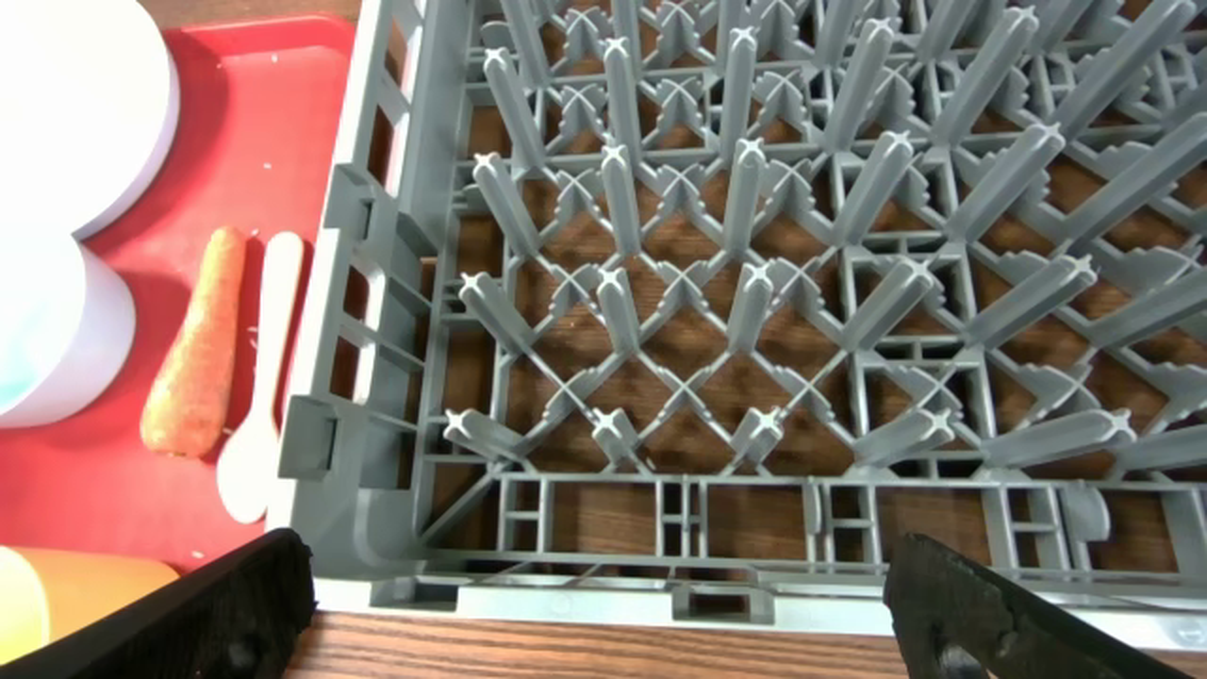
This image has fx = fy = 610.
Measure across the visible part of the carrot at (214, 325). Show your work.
Actual size ≈ 12.1 cm
Edge pixels: (172, 453), (243, 240)
Size in pixels = √((243 - 172)² + (453 - 240)²) = 225 px
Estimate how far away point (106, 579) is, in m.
0.25
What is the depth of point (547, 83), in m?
0.34
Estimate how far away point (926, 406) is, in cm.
25.5
